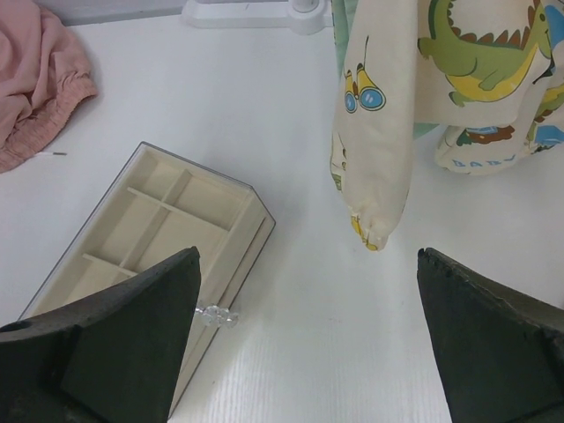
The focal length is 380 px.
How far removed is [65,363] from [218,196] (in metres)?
0.316

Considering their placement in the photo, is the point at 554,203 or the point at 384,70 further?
the point at 554,203

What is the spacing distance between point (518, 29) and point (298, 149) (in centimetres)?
33.3

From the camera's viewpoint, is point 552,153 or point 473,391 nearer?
point 473,391

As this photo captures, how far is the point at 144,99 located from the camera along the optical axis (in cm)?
55.6

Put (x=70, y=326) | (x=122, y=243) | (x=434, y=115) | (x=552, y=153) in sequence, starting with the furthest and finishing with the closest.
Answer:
(x=552, y=153)
(x=122, y=243)
(x=434, y=115)
(x=70, y=326)

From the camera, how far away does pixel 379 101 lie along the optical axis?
17.9cm

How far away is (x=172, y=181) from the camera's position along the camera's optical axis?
396mm

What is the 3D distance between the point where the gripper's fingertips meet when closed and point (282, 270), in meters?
0.281

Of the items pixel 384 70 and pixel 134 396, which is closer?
pixel 134 396

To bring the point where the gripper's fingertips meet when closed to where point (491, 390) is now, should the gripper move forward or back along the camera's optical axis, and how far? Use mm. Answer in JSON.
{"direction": "back", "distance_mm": 64}

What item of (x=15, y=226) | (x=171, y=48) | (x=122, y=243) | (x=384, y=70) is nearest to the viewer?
(x=384, y=70)

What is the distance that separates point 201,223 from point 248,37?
32.6 cm

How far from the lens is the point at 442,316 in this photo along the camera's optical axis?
0.382ft

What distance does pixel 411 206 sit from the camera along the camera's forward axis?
422mm

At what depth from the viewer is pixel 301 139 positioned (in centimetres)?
48.1

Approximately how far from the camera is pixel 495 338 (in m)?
0.083

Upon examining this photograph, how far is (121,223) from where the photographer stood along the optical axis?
1.274 ft

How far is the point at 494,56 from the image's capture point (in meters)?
0.159

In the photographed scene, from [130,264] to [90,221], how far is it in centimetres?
5.7

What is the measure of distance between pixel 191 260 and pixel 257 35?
0.499 m

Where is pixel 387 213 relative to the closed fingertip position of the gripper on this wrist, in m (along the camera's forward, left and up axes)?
(0.096, -0.059, 0.016)

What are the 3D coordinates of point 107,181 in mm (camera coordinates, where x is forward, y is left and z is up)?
(519, 229, 40)

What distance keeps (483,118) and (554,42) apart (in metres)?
0.066

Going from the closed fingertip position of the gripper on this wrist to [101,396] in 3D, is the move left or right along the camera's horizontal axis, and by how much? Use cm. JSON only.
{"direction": "left", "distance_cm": 4.8}

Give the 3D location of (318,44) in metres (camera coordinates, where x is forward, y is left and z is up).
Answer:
(0.531, -0.052, 0.234)

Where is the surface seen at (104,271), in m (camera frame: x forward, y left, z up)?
(0.372, 0.167, -0.057)
